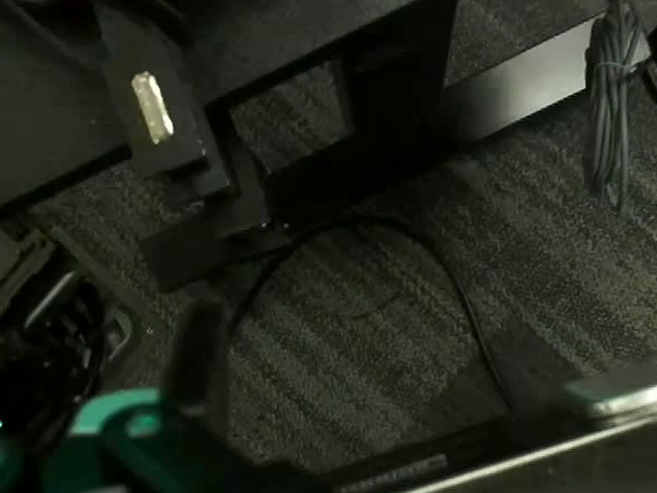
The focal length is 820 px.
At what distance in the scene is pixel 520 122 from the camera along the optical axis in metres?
1.088

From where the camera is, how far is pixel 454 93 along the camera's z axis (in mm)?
1084

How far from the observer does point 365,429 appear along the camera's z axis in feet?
3.670

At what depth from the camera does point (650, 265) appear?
1.114 m

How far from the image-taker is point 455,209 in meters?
1.133

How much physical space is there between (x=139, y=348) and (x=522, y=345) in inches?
20.77

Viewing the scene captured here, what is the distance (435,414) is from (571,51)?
1.686 ft

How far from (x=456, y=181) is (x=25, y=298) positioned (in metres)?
0.607

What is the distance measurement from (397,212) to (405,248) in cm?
5.3

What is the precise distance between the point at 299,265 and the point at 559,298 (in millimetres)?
360

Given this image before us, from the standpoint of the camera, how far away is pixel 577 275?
3.672ft

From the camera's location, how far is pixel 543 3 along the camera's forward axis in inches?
44.06

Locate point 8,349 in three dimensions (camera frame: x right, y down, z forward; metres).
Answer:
(-0.428, 0.138, 1.100)

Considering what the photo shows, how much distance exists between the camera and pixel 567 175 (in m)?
1.122

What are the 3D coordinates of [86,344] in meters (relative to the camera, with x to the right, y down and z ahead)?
(-0.331, 0.135, 1.124)

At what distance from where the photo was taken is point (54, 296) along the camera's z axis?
43.57 inches

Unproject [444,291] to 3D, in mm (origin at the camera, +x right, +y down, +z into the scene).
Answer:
(159, 62, 1123)

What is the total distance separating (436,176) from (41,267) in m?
0.549
